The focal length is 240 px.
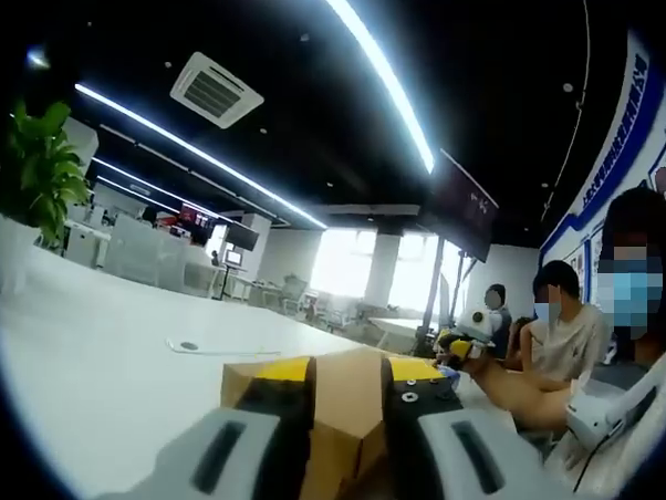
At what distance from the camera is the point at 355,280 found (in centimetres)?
503.6

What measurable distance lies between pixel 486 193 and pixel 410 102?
47.75 inches

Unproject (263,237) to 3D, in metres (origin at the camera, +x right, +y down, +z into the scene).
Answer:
(-1.895, -0.352, 6.194)

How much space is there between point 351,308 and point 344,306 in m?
0.135

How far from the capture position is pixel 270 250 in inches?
249.54

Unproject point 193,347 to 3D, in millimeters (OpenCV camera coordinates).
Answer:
(-292, 198, 387)

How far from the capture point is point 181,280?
1.028 meters

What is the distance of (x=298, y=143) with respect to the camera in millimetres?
2952

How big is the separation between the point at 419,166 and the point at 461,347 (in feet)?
9.985

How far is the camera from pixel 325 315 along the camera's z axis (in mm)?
4183

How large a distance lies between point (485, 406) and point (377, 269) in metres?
4.612

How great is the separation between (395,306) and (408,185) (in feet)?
7.696

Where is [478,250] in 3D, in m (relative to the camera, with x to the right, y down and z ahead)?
(0.736, -0.001, 1.019)

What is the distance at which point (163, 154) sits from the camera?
139.12 inches

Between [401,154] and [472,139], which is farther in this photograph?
[401,154]

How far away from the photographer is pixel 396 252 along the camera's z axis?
4.829m

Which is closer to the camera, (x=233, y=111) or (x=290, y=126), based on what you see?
(x=233, y=111)

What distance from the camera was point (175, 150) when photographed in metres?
3.412

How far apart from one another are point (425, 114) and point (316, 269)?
13.972ft

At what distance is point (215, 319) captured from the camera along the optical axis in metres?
0.676

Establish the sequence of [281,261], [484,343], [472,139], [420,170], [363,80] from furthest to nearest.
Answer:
[281,261] → [420,170] → [472,139] → [363,80] → [484,343]

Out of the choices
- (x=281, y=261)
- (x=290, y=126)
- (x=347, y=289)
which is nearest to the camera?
(x=290, y=126)

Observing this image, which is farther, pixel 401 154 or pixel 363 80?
pixel 401 154
